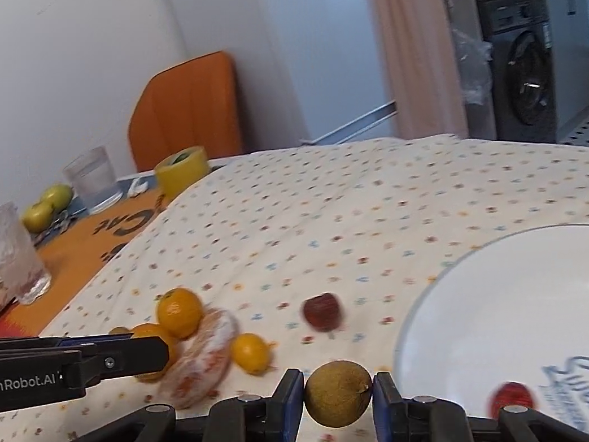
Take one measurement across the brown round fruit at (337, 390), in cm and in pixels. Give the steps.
True span ≈ 2.2 cm
Endpoints: (335, 427), (340, 360)
Apparent span = √((340 − 335)² + (427 − 360)²) = 67 px
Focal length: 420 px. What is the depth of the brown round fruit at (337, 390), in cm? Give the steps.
Depth = focal length × true span / apparent span = 420 × 2.2 / 67 = 13.8 cm
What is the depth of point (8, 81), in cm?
86.3
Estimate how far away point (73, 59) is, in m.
0.983
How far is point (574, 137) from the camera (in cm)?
197.2
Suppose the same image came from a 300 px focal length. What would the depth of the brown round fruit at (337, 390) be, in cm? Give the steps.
Depth = focal length × true span / apparent span = 300 × 2.2 / 67 = 9.9 cm
